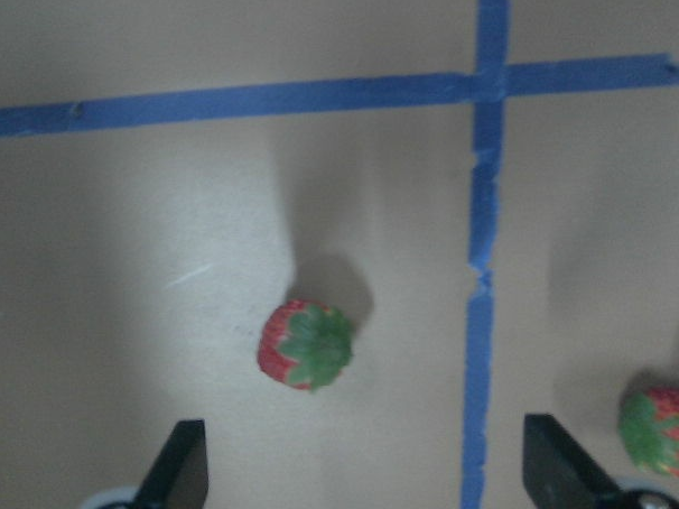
- displacement to the strawberry near (304, 349), fingertip origin, gripper axes
Use m. Reply in plain English.
- 0.018 m to the left, 0.022 m up and 0.009 m forward from the fingertips.
